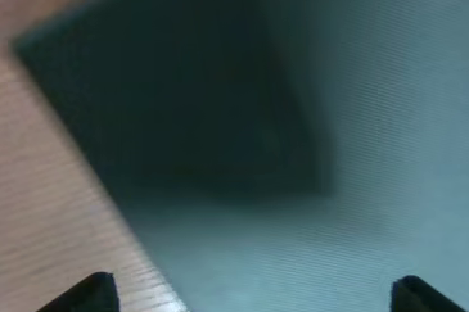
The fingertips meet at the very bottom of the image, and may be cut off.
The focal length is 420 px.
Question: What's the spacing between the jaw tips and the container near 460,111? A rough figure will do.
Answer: Close to 8 cm.

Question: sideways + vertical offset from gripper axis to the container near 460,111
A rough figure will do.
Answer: The gripper should go 6 cm to the right and 3 cm up.

